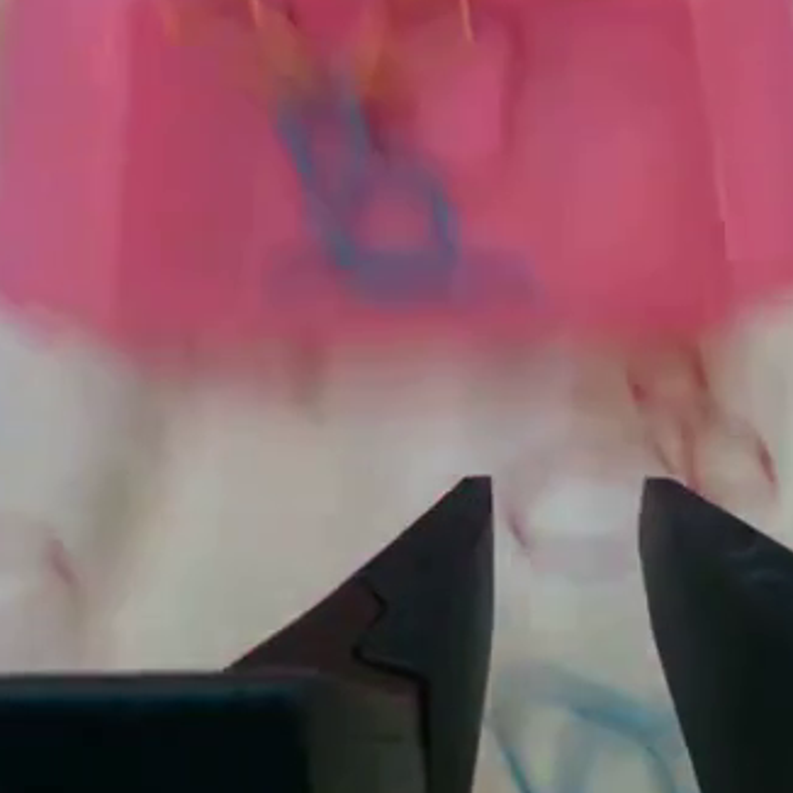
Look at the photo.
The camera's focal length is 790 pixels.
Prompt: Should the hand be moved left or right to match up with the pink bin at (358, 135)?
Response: left

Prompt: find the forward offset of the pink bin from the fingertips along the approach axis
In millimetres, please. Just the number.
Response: 223

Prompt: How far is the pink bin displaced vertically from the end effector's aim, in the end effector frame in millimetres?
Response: 39 up

